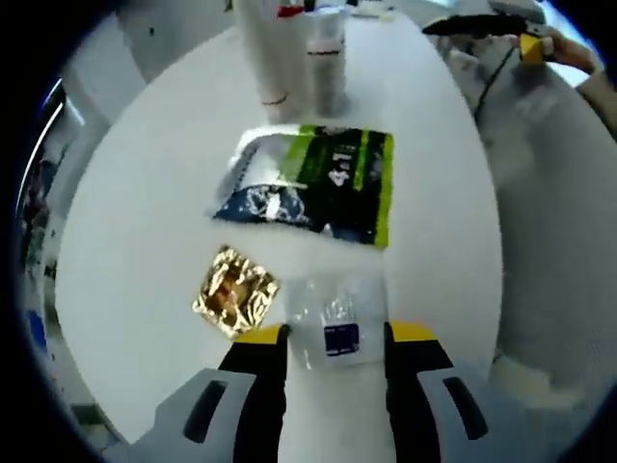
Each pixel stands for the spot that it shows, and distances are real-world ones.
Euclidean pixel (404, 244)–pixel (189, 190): 21.8 cm
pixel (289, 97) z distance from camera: 17.6 cm
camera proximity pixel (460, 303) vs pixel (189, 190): Pixel (460, 303)
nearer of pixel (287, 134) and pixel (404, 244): Pixel (404, 244)
